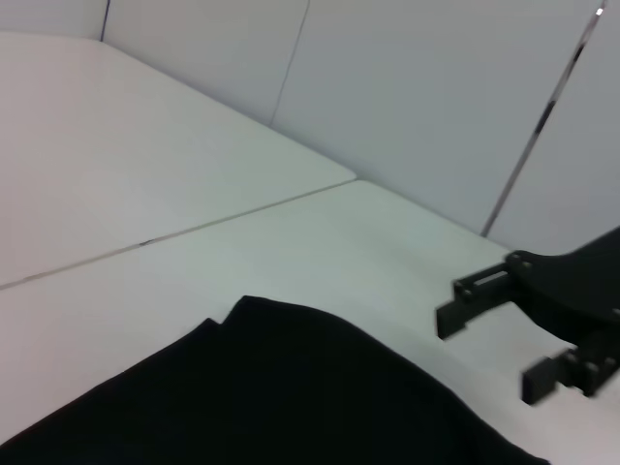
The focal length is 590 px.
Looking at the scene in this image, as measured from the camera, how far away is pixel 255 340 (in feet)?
1.399

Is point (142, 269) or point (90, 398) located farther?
point (142, 269)

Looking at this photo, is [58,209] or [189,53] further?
[189,53]

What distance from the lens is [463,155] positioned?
32.30 inches

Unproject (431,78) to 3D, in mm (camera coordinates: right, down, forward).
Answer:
(176, -216, 814)

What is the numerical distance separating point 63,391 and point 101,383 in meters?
0.022

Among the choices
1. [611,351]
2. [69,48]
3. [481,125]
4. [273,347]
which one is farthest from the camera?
[69,48]

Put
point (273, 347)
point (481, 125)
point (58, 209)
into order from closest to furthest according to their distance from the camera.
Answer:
point (273, 347), point (58, 209), point (481, 125)

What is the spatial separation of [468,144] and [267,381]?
53.8cm

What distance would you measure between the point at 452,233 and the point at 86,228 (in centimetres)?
49.2

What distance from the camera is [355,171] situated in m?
0.902

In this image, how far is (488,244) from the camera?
2.658ft

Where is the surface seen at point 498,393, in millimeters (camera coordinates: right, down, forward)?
(156, 127, 478)

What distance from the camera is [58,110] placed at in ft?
2.301

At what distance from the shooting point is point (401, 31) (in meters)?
0.818

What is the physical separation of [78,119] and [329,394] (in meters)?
0.477

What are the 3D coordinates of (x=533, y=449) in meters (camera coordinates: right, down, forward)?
(0.165, 0.153, 0.428)

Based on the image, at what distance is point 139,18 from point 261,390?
84.6 centimetres

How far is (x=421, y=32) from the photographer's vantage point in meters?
0.805

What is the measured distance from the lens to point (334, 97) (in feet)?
2.931

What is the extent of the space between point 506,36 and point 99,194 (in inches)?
21.12

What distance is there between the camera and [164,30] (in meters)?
1.013

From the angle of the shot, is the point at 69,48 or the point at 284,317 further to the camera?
the point at 69,48
